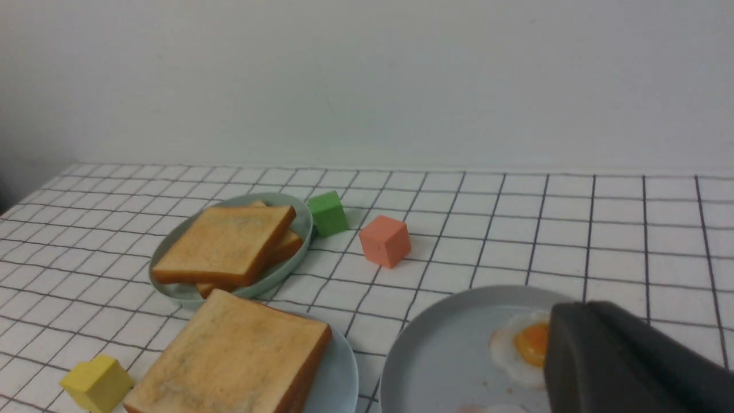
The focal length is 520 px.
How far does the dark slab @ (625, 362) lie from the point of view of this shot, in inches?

Roughly 3.5 inches from the viewpoint.

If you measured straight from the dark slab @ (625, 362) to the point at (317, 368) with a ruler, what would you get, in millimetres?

374 millimetres or so.

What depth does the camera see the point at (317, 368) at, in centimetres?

43.6 centimetres from the camera.

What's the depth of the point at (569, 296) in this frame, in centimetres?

It's about 42.0 centimetres away.

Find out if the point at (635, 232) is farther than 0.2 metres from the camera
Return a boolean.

True

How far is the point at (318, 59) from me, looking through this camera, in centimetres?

Maybe 63.5 centimetres.

